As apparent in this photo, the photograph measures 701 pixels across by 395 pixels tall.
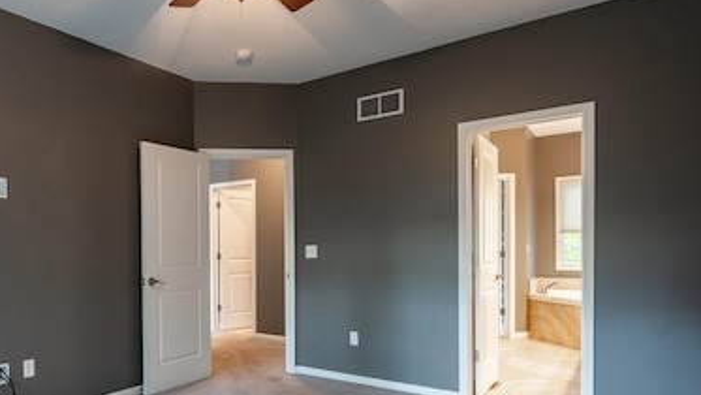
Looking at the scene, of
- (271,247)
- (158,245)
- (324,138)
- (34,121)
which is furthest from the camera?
(271,247)

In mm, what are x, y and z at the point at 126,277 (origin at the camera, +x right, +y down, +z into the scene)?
(-1697, 601, 3656)

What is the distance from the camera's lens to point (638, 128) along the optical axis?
3.52 metres

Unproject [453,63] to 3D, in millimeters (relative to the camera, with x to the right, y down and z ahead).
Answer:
(701, -950, 4091)

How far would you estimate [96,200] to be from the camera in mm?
3460

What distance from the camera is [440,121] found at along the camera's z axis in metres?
4.12

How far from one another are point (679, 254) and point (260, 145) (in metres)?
3.04

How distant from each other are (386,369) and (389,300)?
1.85ft

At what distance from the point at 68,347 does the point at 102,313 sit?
0.35m

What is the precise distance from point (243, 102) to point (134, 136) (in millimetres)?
1099

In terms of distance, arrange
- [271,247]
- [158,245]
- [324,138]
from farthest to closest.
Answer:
[271,247] → [324,138] → [158,245]

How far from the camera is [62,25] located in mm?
3223

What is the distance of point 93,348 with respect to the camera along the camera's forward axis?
3312 millimetres

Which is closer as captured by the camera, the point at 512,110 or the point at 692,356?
the point at 692,356

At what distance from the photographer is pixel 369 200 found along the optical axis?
437 centimetres

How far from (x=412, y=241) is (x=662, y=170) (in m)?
1.57

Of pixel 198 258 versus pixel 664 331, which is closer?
pixel 664 331

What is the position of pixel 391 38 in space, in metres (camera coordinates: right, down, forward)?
(0.25, -1.10, 3.91)

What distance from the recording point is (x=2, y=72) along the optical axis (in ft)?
9.55

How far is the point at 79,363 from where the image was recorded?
320 cm

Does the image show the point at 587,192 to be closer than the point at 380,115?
Yes

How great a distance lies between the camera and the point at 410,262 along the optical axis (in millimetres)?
4158

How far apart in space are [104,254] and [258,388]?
160cm
